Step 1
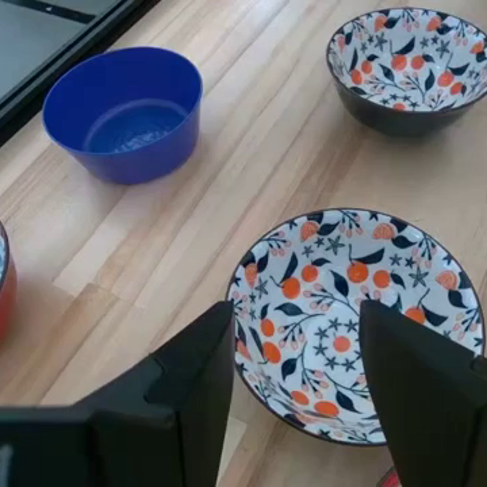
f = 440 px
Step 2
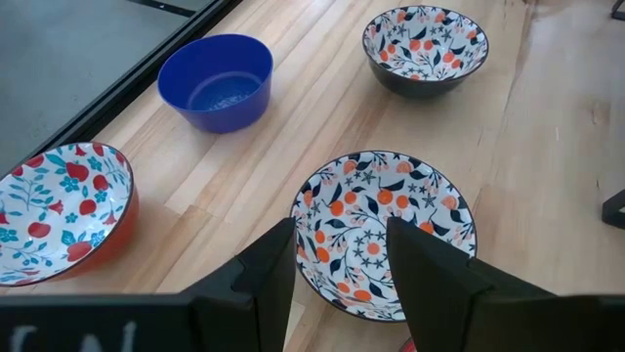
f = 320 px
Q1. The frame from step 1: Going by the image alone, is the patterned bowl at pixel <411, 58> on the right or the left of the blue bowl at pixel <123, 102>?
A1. right

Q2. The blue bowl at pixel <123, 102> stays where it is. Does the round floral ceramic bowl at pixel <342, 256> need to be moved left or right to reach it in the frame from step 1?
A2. left

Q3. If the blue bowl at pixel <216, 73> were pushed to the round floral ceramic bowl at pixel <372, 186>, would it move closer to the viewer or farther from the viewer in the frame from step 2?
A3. closer

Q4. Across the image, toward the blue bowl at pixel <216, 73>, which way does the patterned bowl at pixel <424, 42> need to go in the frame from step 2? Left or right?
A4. left

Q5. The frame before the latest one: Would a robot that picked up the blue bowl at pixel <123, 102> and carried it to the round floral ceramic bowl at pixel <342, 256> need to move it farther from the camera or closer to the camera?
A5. closer

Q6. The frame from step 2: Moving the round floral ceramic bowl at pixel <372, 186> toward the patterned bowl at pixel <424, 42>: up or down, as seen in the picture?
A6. up

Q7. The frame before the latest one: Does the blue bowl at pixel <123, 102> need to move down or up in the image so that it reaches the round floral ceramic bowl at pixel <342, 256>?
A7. down

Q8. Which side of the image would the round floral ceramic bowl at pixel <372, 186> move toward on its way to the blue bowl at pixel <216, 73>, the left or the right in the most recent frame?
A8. left

